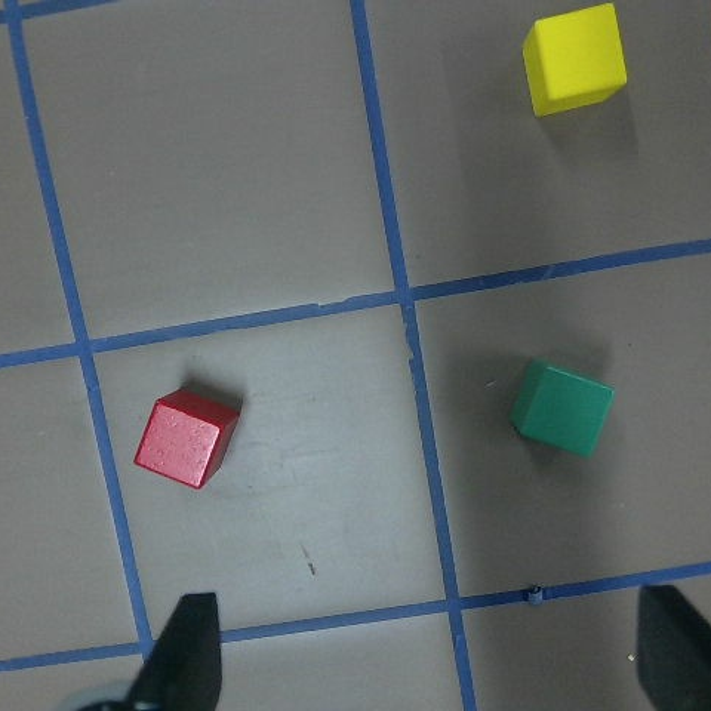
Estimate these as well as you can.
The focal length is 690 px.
If I rotate the picture 270 degrees clockwise, is the gripper above or below the green block located at (562, 406)?
below
Imagine wiping the image blank with a sideways stroke beginning at the left border. Does the yellow block located at (575, 62) vanish ahead of the centre point?
no
Would turning the camera to the right make the yellow block located at (575, 62) drift toward the edge of the frame?
no
